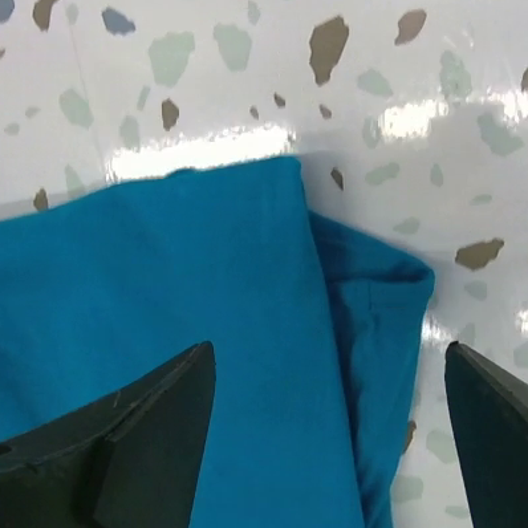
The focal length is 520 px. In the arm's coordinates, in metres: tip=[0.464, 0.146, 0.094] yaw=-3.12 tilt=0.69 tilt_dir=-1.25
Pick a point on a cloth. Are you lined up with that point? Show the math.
Cloth: pixel (35, 315)
Spot straight below the gripper: (366, 305)
Gap right in the image ~ -0.158 m
Gap up in the image ~ -0.014 m
Image right, in the arm's axes = (cos(yaw), sin(yaw)) = (cos(-3.12), sin(-3.12)) = (-1.000, -0.022)
Image up, in the arm's axes = (-sin(yaw), cos(yaw)) = (0.022, -1.000)
Move = gap right * image right + gap up * image up = -0.158 * (-1.000, -0.022) + (-0.014) * (0.022, -1.000) = (0.158, 0.017) m
Target = tip + move = (0.464, 0.146) + (0.158, 0.017) = (0.622, 0.163) m
Length of the move = sqrt(0.158**2 + 0.017**2) = 0.159 m
Lined up (within 0.02 m)? 0.159 >= 0.02, so no
